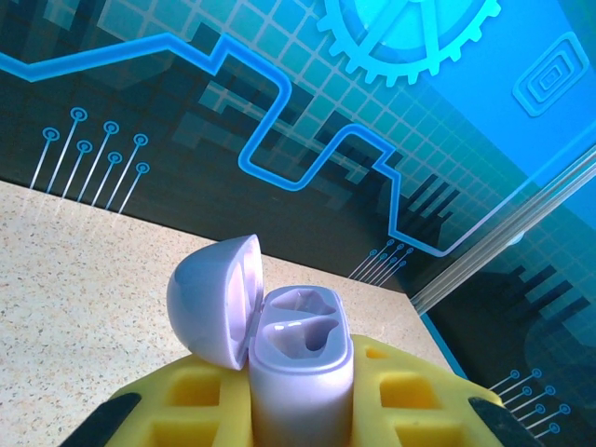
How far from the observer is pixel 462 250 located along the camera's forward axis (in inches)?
35.53

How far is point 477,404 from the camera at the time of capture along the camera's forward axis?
6.0 centimetres

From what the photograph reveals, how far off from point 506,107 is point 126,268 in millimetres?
662

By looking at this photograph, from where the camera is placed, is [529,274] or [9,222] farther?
[529,274]

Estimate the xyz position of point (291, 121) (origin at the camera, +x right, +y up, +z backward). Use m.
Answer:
(-0.010, 0.146, -0.523)

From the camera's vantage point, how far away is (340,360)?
0.207 feet

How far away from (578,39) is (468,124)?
20.1cm

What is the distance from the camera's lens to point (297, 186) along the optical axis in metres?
0.607

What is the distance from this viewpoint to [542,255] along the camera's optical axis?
803 mm

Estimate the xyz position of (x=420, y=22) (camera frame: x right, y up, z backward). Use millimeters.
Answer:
(165, 269, -483)

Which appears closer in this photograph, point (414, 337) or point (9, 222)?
point (9, 222)

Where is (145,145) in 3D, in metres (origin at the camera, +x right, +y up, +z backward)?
(-0.202, 0.103, -0.480)

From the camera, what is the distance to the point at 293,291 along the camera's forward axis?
91 millimetres

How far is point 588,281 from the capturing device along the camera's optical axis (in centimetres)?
72.8

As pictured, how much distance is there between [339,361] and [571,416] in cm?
88.4

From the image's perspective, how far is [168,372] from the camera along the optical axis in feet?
0.230

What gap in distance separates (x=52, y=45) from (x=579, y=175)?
0.949 metres

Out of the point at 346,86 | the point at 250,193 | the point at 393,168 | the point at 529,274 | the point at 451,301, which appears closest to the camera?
the point at 346,86

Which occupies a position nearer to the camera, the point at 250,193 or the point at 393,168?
the point at 250,193

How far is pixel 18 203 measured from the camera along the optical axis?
437 millimetres

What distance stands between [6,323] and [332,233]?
51.2 centimetres

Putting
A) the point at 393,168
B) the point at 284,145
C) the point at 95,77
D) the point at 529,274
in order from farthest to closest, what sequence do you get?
the point at 529,274, the point at 393,168, the point at 284,145, the point at 95,77

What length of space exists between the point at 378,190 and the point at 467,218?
277mm
